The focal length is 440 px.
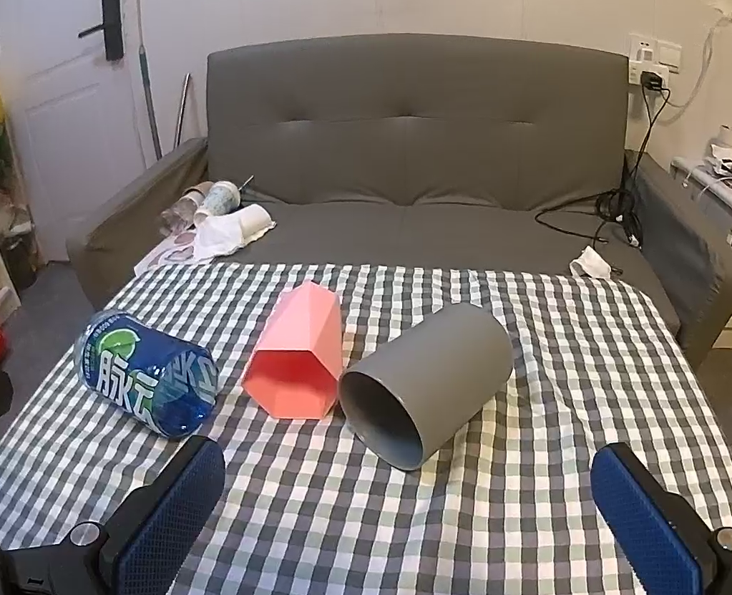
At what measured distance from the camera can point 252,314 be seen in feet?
1.333

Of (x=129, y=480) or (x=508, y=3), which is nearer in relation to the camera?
(x=129, y=480)

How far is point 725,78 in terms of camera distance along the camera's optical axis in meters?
0.870

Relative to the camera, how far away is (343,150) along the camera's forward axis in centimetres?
112.3

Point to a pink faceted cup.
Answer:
(299,356)

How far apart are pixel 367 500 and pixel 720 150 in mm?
1281

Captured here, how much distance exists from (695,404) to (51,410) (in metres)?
0.539

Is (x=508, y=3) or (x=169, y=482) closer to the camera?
(x=169, y=482)

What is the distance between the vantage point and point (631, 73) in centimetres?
93.3

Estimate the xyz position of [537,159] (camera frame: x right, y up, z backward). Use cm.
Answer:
(42.9, 35.7, -102.8)

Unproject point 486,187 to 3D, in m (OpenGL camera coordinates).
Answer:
(0.307, 0.287, -1.085)

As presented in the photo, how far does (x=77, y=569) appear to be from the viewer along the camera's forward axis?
0.173ft

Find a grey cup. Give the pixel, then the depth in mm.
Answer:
(428, 381), 237 mm

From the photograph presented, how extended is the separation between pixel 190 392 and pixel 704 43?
4.794ft

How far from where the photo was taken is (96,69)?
1.212m

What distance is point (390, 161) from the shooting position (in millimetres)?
1110

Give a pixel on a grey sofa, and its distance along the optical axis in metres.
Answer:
[411,156], 1.094 metres

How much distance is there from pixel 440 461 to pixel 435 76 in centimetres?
100.2

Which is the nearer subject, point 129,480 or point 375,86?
point 129,480

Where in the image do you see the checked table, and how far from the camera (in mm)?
(411,549), 209 mm

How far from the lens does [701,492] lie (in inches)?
8.16
